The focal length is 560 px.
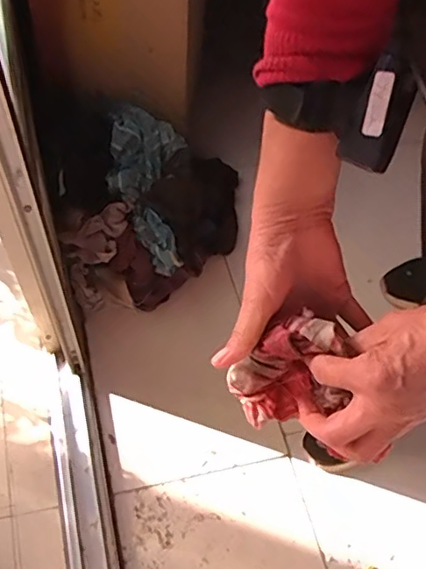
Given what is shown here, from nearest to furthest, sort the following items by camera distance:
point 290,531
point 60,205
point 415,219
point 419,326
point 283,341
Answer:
point 419,326 → point 283,341 → point 290,531 → point 60,205 → point 415,219

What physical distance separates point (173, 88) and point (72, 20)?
0.192m

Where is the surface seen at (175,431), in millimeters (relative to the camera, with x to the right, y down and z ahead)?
(-60, 237, 884)

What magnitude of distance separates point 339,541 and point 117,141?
2.366 ft

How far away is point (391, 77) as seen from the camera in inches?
14.51

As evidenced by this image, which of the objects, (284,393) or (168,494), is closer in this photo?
(284,393)

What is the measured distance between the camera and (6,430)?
861mm

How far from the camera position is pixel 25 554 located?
30.15 inches

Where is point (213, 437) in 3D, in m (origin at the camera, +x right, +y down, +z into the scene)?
(0.001, 0.245, 0.883)

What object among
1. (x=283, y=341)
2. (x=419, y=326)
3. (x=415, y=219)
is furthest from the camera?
(x=415, y=219)

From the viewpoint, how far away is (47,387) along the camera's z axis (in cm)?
90.1

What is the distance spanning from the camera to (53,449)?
84.8cm

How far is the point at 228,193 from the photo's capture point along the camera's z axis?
1.171 metres

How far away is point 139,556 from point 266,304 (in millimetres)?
529

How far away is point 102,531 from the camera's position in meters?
0.775

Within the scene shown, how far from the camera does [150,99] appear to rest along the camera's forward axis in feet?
3.282

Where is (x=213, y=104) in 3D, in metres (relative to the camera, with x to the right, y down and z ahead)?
(0.000, -0.423, 1.379)

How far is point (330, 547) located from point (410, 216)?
62.7 centimetres

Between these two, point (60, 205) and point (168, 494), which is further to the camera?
point (60, 205)

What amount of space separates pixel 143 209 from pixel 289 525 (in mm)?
545

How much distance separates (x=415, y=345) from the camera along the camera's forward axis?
0.374m

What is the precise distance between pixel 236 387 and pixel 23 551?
0.515 meters

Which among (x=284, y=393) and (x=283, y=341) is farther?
(x=284, y=393)
